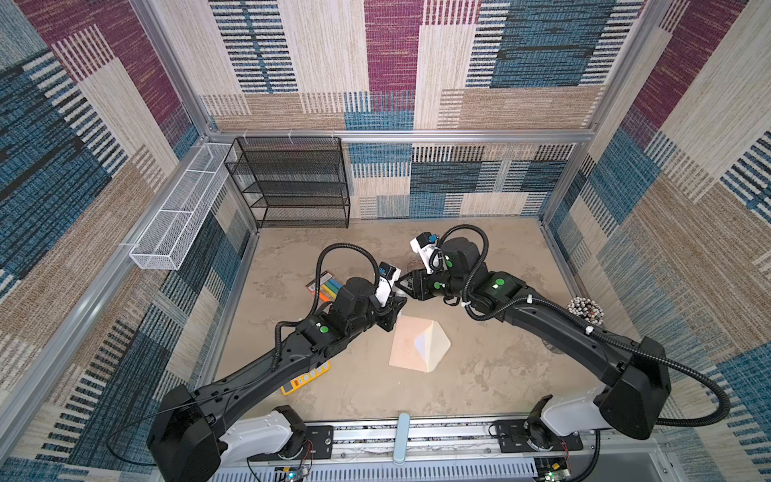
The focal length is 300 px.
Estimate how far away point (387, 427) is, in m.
0.784
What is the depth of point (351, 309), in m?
0.571
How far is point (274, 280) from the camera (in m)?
1.057
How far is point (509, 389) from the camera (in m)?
0.831
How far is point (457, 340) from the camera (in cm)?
91.9
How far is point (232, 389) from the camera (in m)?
0.444
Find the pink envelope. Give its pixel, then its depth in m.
(419, 344), 0.910 m
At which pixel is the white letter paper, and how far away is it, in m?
(423, 342), 0.915 m
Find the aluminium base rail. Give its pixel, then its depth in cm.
(472, 448), 74.4 cm
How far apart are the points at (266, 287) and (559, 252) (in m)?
1.094
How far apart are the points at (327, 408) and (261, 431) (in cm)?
26.5
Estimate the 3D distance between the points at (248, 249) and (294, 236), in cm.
19.5
